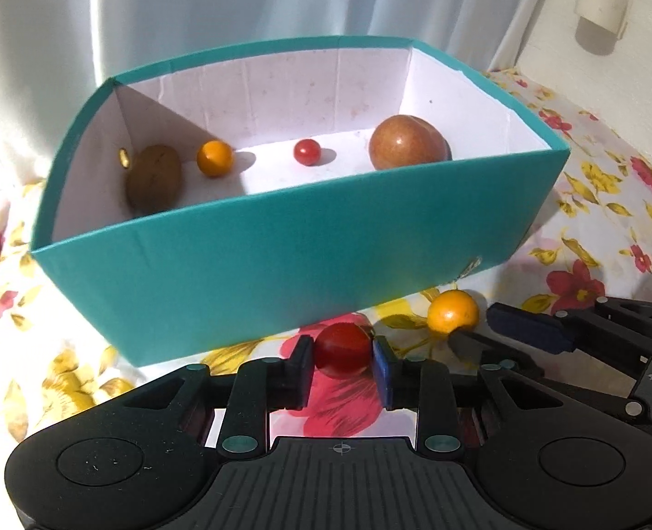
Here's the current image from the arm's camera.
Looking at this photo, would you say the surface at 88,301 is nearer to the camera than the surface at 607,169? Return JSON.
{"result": true}

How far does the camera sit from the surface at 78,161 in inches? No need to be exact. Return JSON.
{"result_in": 7}

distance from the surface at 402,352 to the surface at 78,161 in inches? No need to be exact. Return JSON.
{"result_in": 9}

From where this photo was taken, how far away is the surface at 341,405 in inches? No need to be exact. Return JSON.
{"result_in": 7}

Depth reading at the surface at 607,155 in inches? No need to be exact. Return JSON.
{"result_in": 15}

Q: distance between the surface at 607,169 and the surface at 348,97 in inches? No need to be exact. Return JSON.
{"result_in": 15}

